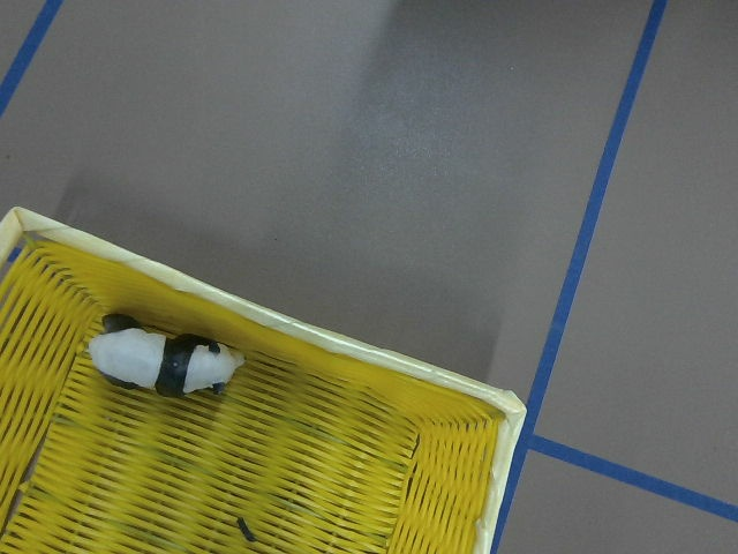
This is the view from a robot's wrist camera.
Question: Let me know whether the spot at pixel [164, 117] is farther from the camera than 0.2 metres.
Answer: yes

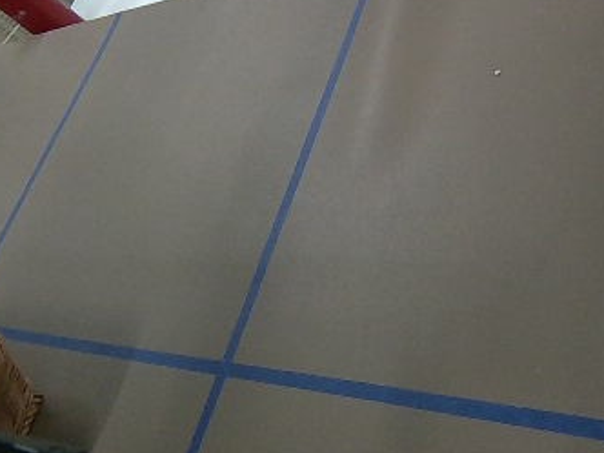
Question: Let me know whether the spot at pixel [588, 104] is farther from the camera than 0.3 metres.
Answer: yes

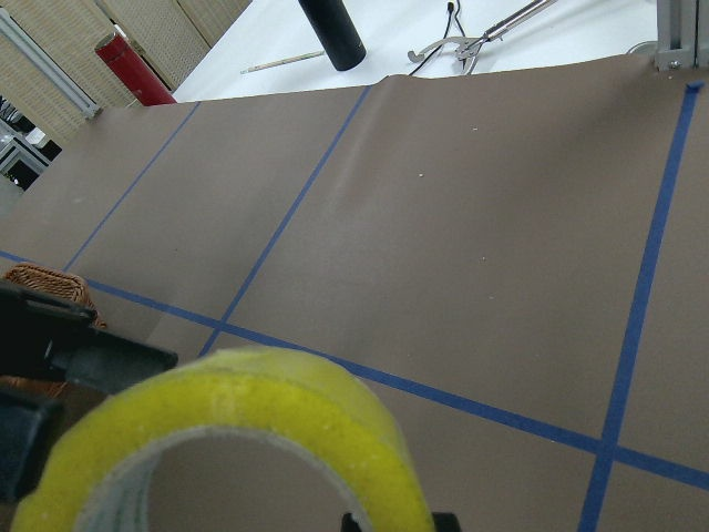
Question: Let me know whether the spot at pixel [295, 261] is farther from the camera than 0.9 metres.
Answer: no

